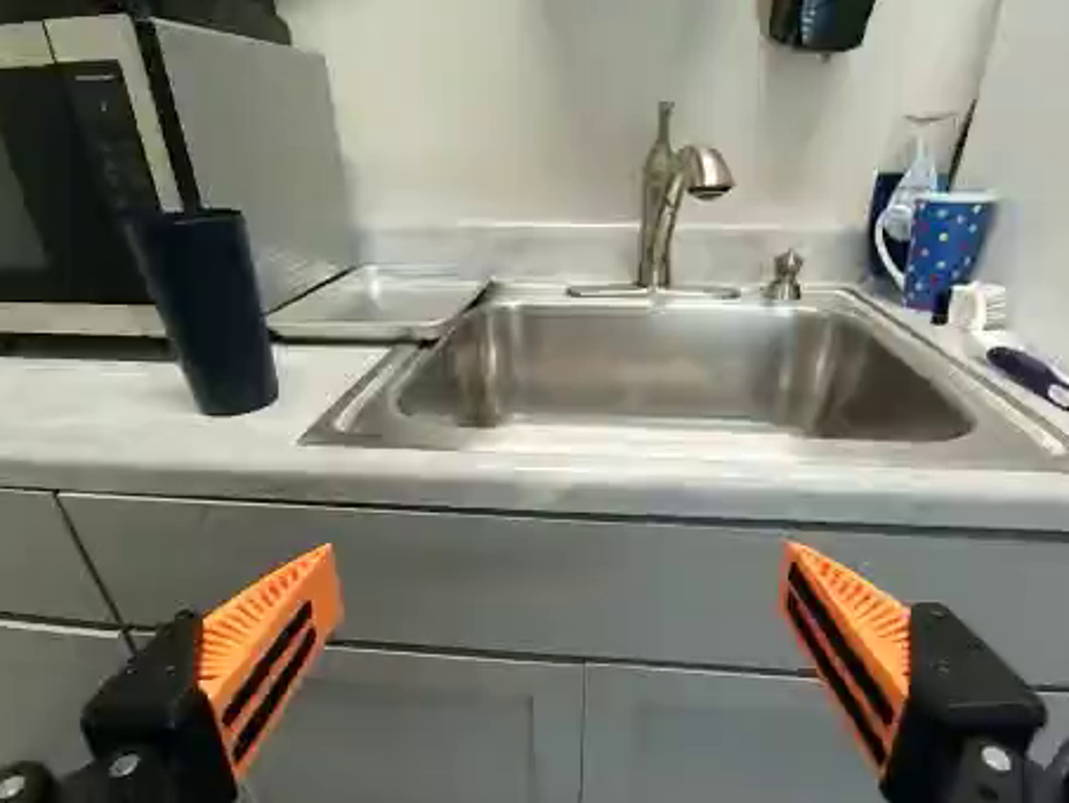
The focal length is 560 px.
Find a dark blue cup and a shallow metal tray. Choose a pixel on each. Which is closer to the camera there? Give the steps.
Dark blue cup: at (206, 312), depth ≈ 45.5 cm
Shallow metal tray: at (381, 298), depth ≈ 76.6 cm
Comparison: 45.5 < 76.6
Closer to the camera: dark blue cup
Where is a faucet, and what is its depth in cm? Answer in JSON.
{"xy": [666, 199], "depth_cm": 73.3}
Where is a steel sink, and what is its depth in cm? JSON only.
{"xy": [690, 369], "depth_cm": 82.5}
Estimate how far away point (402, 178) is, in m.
0.899
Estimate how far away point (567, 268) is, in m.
0.915
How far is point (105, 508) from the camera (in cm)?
46.4
